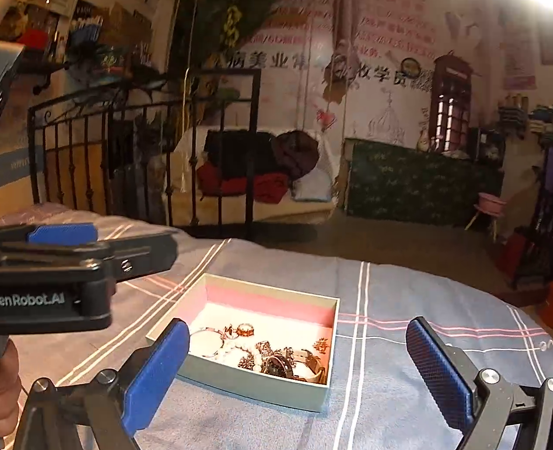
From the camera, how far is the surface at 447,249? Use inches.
76.2 inches

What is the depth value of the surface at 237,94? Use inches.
95.4 inches

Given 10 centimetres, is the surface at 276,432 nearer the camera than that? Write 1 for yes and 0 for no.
0

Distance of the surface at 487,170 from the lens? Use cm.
231.5 centimetres

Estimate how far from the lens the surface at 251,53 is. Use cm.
241.7 centimetres

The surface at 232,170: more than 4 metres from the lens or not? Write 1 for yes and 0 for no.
0

